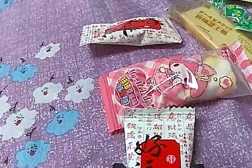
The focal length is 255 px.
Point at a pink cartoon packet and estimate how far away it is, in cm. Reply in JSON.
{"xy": [178, 81], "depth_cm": 14.6}
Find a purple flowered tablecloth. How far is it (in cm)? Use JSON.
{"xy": [4, 35], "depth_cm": 20.3}
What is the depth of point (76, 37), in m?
0.196
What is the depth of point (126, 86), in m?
0.149
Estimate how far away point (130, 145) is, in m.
0.125
